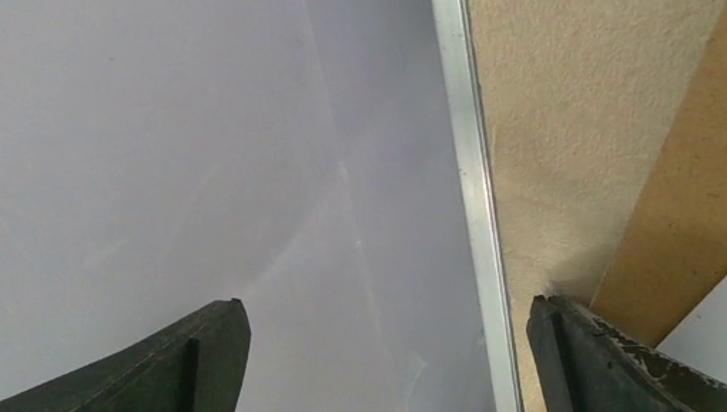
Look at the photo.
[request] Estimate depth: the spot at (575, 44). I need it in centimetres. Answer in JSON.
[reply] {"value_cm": 11.6}
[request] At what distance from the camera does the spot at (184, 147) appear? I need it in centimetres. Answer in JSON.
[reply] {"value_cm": 13.9}
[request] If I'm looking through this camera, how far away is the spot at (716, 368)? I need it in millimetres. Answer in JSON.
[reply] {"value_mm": 122}
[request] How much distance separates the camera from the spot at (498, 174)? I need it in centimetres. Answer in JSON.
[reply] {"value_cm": 14.4}
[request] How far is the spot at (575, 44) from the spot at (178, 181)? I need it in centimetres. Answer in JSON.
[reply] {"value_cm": 8.9}
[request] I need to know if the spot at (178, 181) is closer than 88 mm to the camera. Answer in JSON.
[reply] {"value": false}
